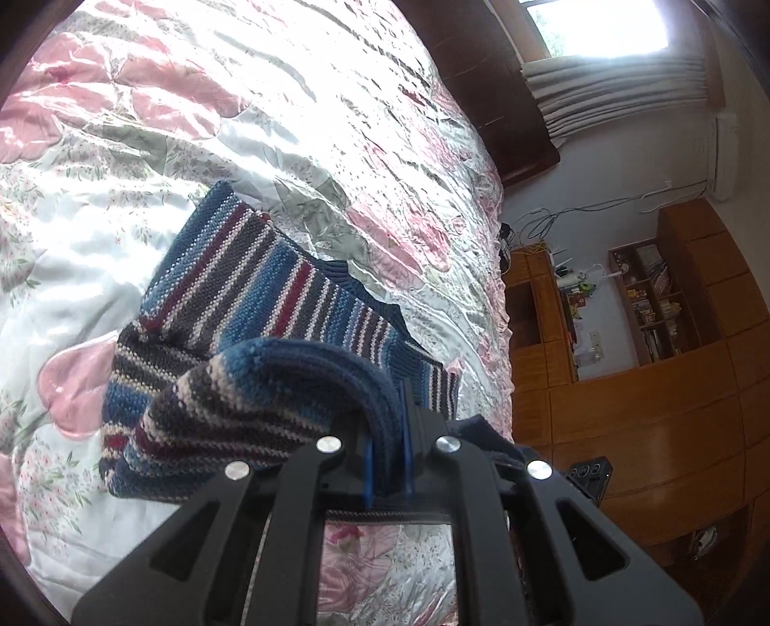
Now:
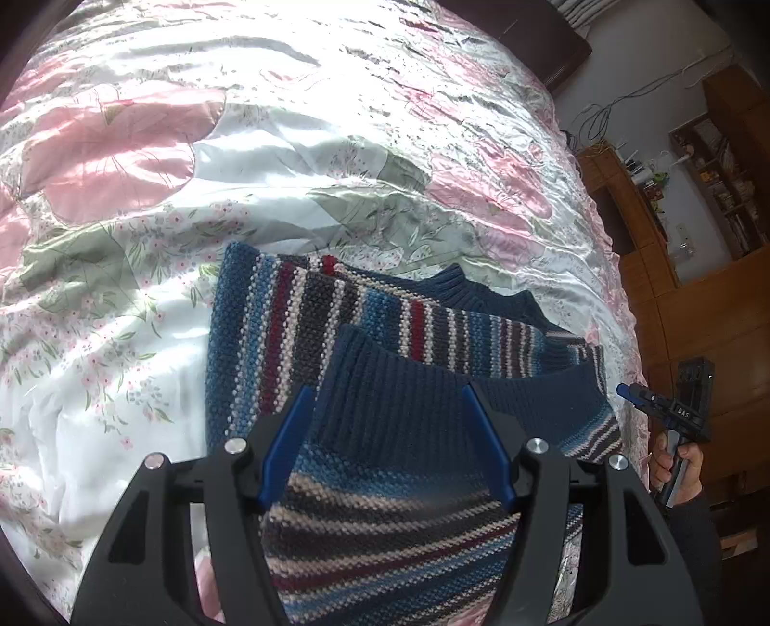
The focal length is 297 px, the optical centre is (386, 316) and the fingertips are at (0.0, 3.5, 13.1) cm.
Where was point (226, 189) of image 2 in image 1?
[229, 152]
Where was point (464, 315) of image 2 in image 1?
[336, 287]
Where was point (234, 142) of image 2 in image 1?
[244, 129]
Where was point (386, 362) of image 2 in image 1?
[271, 291]
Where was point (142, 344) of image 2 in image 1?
[152, 202]
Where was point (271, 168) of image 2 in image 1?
[257, 153]
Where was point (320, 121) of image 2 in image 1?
[297, 139]
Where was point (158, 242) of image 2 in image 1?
[185, 159]
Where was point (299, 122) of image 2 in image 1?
[285, 134]
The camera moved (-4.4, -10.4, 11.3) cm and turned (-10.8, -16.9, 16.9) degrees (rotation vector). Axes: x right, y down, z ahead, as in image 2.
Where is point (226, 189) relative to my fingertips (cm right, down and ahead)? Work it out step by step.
Same point in image 1: (229, 152)
Lens distortion: too large to triangulate
Depth ≈ 17.7 cm
Right of the camera ≈ -11.6 cm
Down from the camera ≈ -9.2 cm
From the fingertips = (right, down, depth) - fingertips = (-11.6, -9.2, 17.7) - (0.0, 3.5, 13.1) = (-11.6, -12.7, 4.6) cm
Is that point where the fingertips would close? no
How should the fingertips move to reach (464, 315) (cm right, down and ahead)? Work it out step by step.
Same point in image 1: (336, 287)
Lens distortion: small
Corrected for the turn = (336, 287) rotated by (10.8, 16.9, -16.9) degrees = (408, 233)
Disparity in y = 233 - 315 = -82 px
Pixels from centre = 233 - 316 = -83 px
Depth = (focal length × move down - pixels from centre × move ahead) / disparity = (297 × (-10.4) - (-83) × 11.3) / (-82) = (-3088.8 - (-937.9)) / (-82) = -2150.9 / (-82) = 26.2 cm
Right of the camera = (x - centre x) × depth / focal length = (464 - 386) × 26.2 / 297 = 6.9 cm
Down from the camera = (y - centre y) × depth / focal length = (315 - 316) × 26.2 / 297 = -0.1 cm
From the fingertips = (right, down, depth) - fingertips = (6.9, -0.1, 26.2) - (0.0, 3.5, 13.1) = (6.9, -3.6, 13.1) cm
Is that point where the fingertips would close? no
